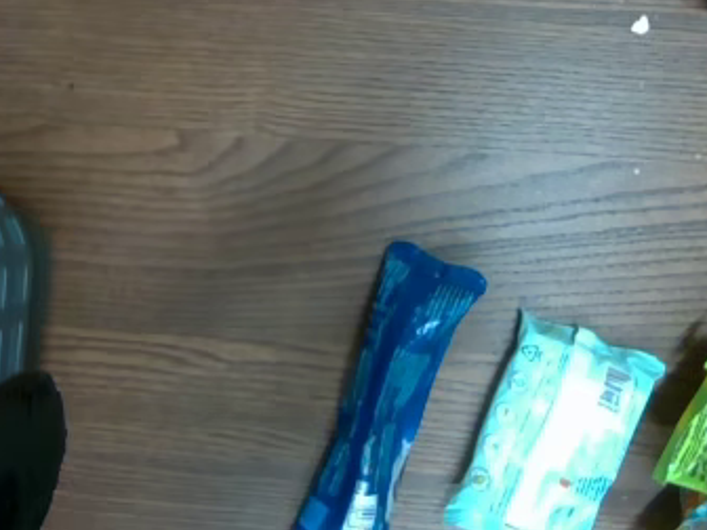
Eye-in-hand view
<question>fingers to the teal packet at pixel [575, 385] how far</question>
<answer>30.5 cm.</answer>
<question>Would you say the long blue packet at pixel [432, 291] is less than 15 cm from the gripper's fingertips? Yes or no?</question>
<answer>No.</answer>
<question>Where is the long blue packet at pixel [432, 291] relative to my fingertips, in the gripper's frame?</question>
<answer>Right: 1.0 cm, down: 15.3 cm, forward: 23.9 cm.</answer>
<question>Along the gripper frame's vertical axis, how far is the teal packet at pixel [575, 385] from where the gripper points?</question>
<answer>Down: 19.9 cm.</answer>
